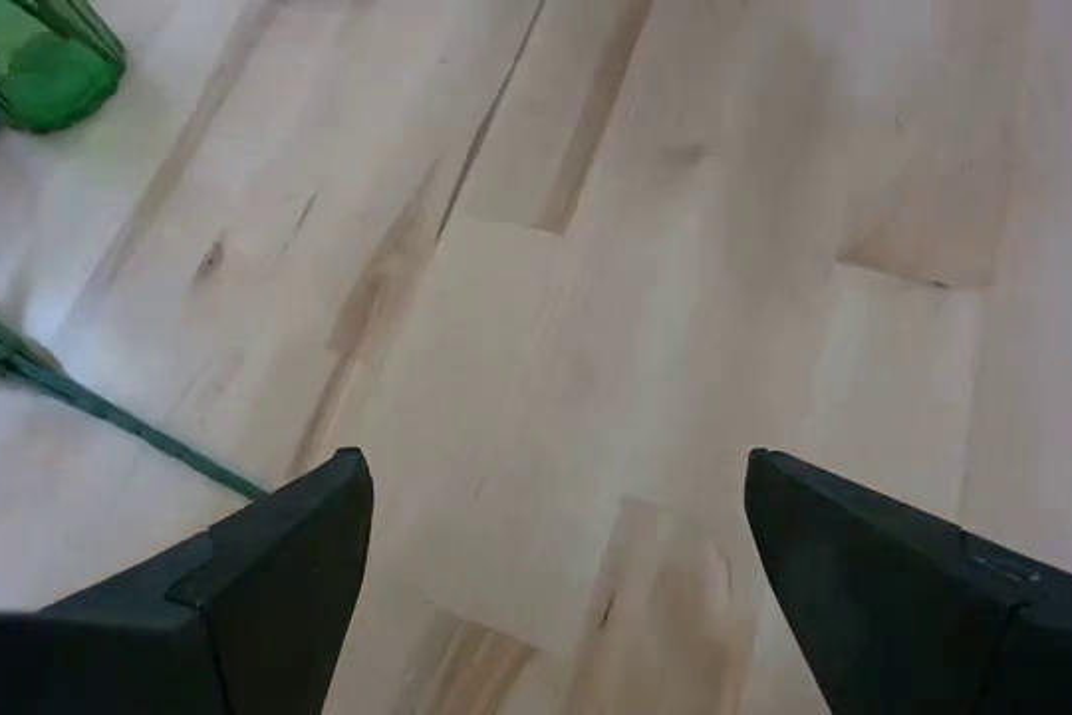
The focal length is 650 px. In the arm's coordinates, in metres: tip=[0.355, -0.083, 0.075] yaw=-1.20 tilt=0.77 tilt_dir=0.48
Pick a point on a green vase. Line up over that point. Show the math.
Green vase: at (32, 52)
Where the gripper would land: (573, 547)
Gap right in the image ~ -0.211 m
Gap up in the image ~ 0.197 m
Image right, in the arm's axes = (cos(yaw), sin(yaw)) = (cos(-1.20), sin(-1.20)) = (0.362, -0.932)
Image up, in the arm's axes = (-sin(yaw), cos(yaw)) = (0.932, 0.362)
Move = gap right * image right + gap up * image up = -0.211 * (0.362, -0.932) + 0.197 * (0.932, 0.362) = (0.107, 0.268) m
New position = tip + move = (0.355, -0.083) + (0.107, 0.268) = (0.462, 0.185) m
Length of the move = sqrt(0.107**2 + 0.268**2) = 0.289 m
Lined up before the move (within 0.02 m)? 0.289 >= 0.02, so no
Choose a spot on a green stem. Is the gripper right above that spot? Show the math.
Green stem: at (36, 376)
Where the gripper would land: (573, 547)
Gap right in the image ~ -0.194 m
Gap up in the image ~ 0.065 m
Image right, in the arm's axes = (cos(yaw), sin(yaw)) = (cos(-1.20), sin(-1.20)) = (0.362, -0.932)
Image up, in the arm's axes = (-sin(yaw), cos(yaw)) = (0.932, 0.362)
Move = gap right * image right + gap up * image up = -0.194 * (0.362, -0.932) + 0.065 * (0.932, 0.362) = (-0.010, 0.204) m
New position = tip + move = (0.355, -0.083) + (-0.010, 0.204) = (0.345, 0.121) m
Length of the move = sqrt((-0.010)**2 + 0.204**2) = 0.204 m
Lined up (within 0.02 m)? 0.204 >= 0.02, so no
